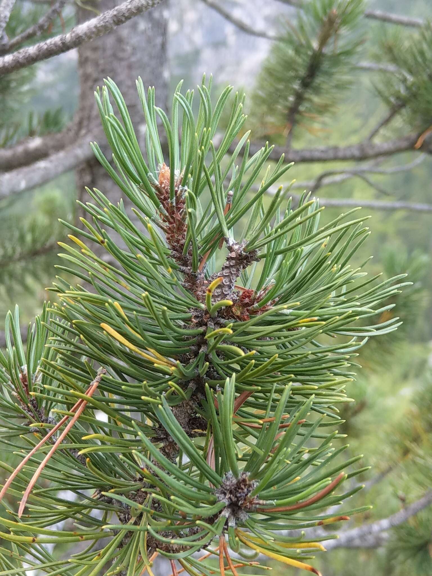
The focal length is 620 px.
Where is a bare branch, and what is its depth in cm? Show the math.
Pixel: (355, 173)
Edges: (293, 186), (422, 161)
Size in pixels = sqrt((422 - 293)**2 + (186 - 161)**2) = 131 px
Real size ~ 15.5 cm
Distance = focal length * real size / size in pixels = 620 * 15.5 / 131 = 73.4 cm
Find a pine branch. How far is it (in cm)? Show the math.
Pixel: (310, 71)
Edges: (286, 143), (333, 9)
Size in pixels = sqrt((333 - 286)**2 + (143 - 9)**2) = 142 px
Real size ~ 14.4 cm
Distance = focal length * real size / size in pixels = 620 * 14.4 / 142 = 62.9 cm
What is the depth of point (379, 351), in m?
0.742
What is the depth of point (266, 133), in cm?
69.4
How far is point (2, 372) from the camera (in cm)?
35.4
